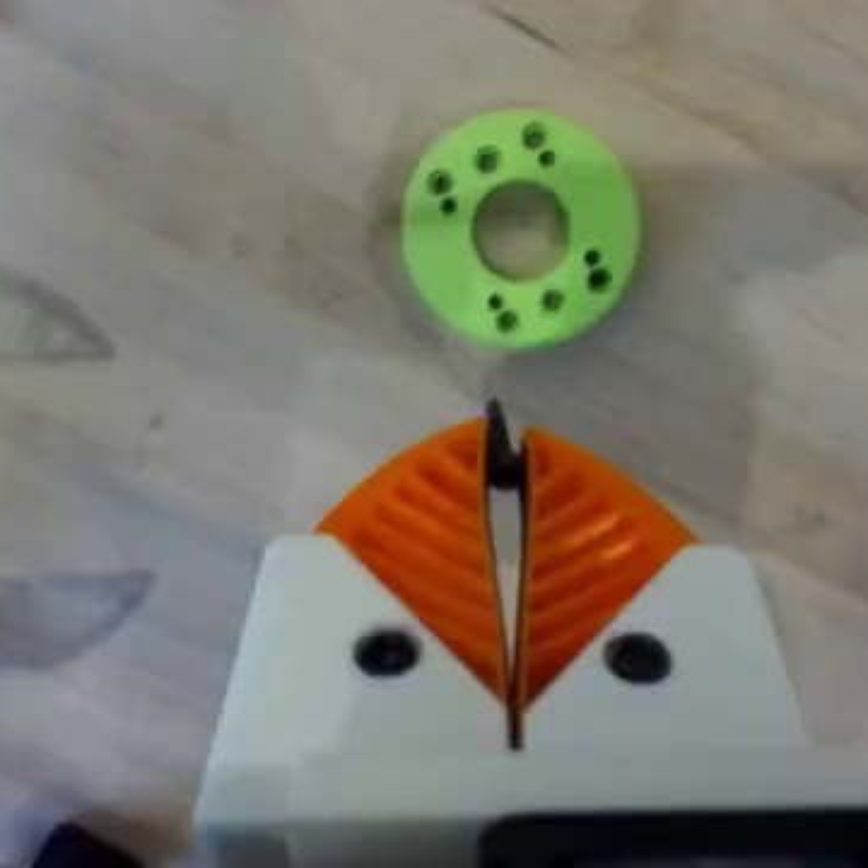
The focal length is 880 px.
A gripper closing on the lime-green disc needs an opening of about 8.7 cm.
